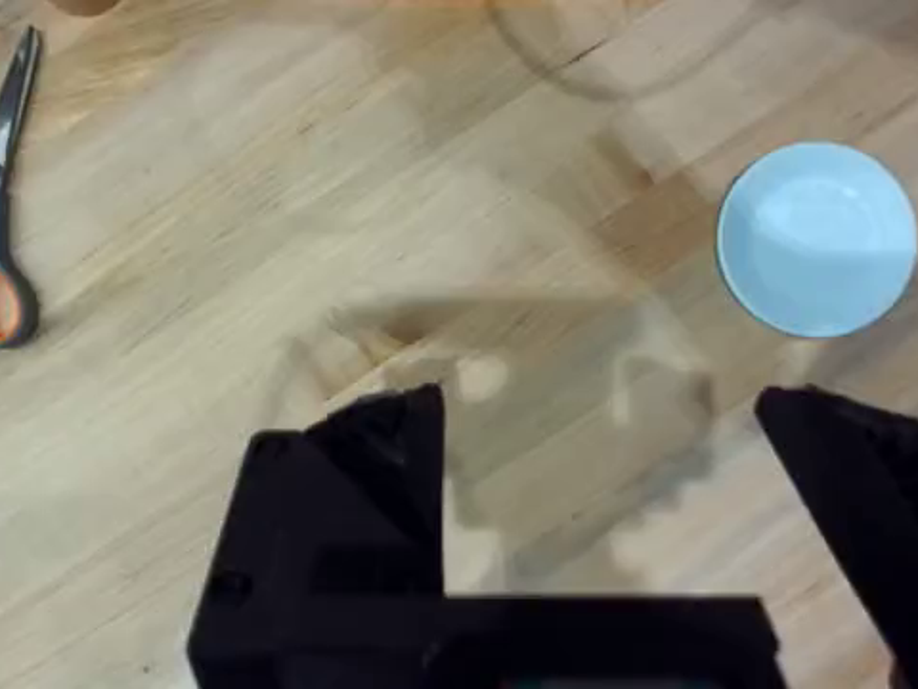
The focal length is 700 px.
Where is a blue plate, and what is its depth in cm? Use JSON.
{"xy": [817, 222], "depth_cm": 41.1}
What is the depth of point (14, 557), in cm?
42.1
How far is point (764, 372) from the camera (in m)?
0.413
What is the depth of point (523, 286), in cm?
41.9
